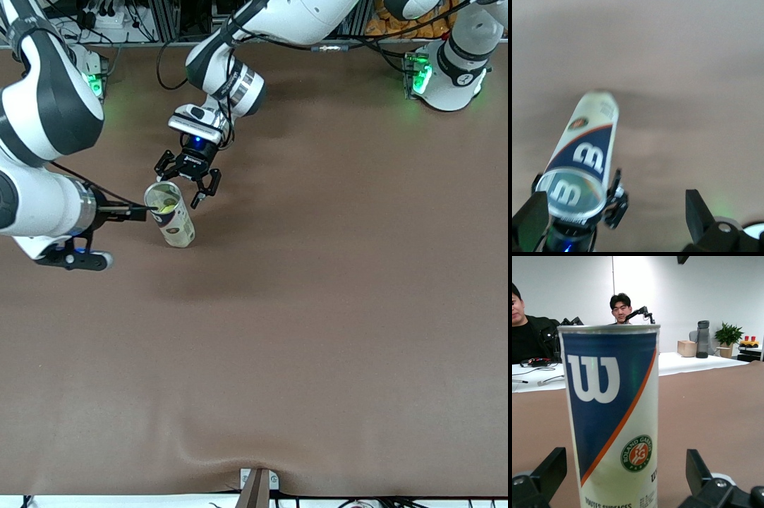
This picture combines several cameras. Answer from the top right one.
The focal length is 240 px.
From the hand's current position, the can near (x=586, y=144) is to the left.
In the gripper's frame, the can near (x=586, y=144) sits relative to its pointing line, up or down, at 0.3cm up.
